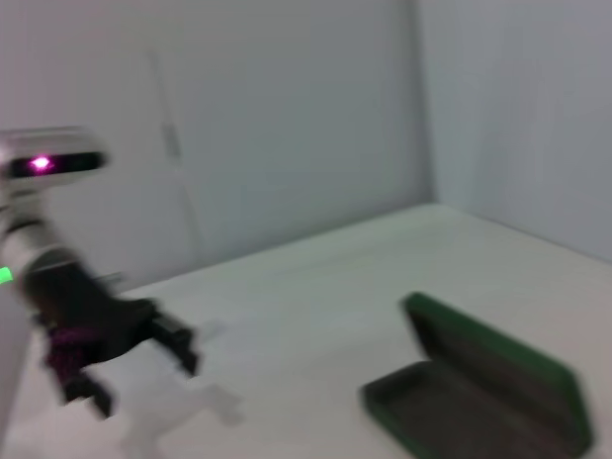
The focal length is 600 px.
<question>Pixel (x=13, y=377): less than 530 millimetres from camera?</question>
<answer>no</answer>
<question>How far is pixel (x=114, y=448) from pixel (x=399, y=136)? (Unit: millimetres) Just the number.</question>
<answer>591</answer>
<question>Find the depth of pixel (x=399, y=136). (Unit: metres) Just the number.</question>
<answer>0.888</answer>
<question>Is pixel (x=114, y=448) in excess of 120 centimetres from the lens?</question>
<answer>no</answer>
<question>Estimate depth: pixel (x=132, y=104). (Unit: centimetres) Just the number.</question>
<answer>75.2</answer>
